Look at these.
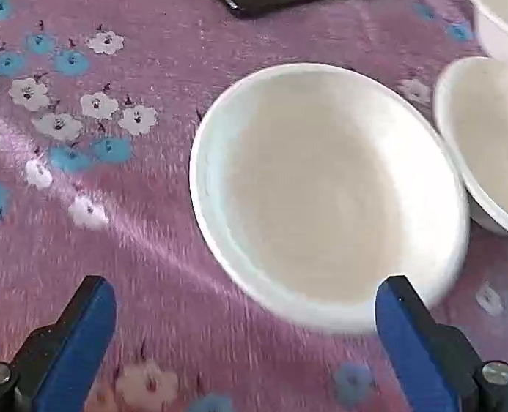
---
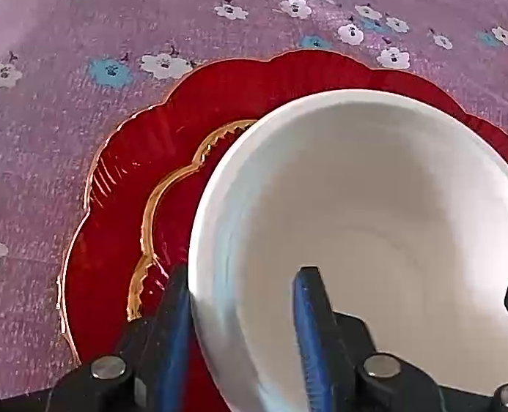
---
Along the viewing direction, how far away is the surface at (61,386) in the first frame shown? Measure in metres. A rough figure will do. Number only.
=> 0.08
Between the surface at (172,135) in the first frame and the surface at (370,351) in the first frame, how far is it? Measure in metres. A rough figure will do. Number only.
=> 0.15
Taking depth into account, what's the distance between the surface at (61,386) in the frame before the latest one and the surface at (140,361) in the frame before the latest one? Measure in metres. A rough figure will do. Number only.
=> 0.12
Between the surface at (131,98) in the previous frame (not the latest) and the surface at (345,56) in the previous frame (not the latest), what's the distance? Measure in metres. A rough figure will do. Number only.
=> 0.15
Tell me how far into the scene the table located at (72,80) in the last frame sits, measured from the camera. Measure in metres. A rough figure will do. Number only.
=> 0.20
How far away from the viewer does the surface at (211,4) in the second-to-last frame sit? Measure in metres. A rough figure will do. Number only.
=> 0.28
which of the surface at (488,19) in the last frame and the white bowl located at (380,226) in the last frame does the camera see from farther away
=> surface at (488,19) in the last frame
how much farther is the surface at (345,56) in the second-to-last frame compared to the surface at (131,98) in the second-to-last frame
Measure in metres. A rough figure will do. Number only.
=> 0.05
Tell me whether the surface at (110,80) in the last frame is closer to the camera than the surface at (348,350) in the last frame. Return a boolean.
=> False
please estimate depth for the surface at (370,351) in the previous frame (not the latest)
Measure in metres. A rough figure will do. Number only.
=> 0.21
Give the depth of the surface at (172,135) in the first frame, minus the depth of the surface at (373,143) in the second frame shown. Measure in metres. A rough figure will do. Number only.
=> 0.08
